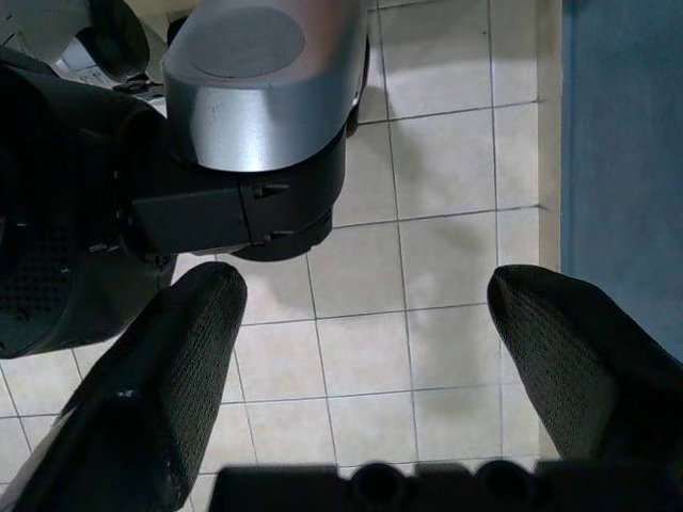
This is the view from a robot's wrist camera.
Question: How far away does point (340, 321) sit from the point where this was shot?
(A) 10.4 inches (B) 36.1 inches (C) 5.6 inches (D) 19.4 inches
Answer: B

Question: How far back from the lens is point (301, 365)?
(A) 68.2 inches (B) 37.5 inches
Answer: B

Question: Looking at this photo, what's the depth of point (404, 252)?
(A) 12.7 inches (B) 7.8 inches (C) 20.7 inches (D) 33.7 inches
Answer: D

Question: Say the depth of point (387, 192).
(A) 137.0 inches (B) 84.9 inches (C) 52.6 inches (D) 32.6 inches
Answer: D

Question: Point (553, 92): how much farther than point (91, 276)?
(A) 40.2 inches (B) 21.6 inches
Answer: B

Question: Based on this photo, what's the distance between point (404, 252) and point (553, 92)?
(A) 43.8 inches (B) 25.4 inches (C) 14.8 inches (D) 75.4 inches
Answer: C

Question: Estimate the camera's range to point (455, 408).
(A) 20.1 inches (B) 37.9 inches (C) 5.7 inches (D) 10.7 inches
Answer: B

